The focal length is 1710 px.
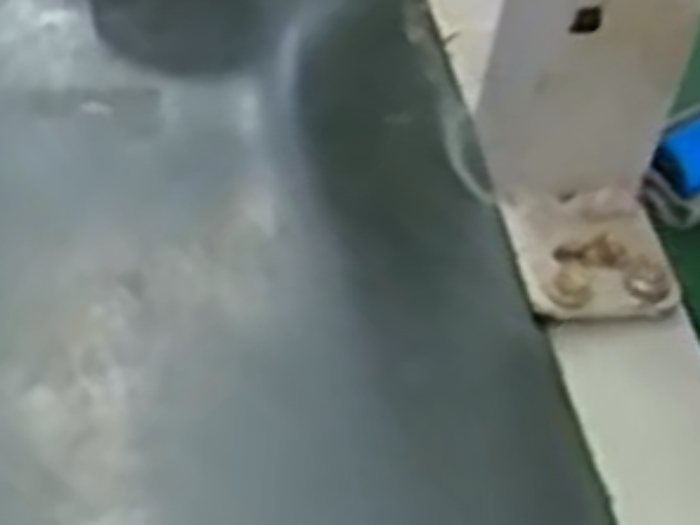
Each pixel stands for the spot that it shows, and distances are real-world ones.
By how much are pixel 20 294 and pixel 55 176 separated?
0.048m

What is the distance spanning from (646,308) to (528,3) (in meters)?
0.083

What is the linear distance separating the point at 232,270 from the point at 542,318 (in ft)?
0.265

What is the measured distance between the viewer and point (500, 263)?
0.442 metres

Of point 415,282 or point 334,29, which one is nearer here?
point 415,282

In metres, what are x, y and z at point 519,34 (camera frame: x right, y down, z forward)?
(0.044, -0.059, 0.443)

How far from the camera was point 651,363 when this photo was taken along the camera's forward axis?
0.424 metres

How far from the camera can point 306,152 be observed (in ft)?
1.573

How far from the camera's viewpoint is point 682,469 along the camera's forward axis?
0.398 meters

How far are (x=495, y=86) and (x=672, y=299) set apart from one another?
75 millimetres

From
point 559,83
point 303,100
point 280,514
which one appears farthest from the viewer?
point 303,100

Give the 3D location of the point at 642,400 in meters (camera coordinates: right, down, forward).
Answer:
(0.070, 0.033, 0.413)

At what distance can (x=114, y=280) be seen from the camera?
1.448 feet

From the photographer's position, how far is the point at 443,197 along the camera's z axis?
1.516 feet

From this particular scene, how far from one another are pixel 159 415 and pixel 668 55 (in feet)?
0.493

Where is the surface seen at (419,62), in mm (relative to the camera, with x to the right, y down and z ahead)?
(21, -59, 511)

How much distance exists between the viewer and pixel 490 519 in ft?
1.264

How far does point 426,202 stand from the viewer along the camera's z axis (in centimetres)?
46.1

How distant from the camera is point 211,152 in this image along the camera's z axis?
1.562ft

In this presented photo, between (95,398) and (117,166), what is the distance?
8.8 centimetres

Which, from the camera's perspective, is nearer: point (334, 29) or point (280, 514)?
point (280, 514)

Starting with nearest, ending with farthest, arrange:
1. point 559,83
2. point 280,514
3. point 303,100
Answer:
point 280,514 < point 559,83 < point 303,100

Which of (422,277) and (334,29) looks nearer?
(422,277)
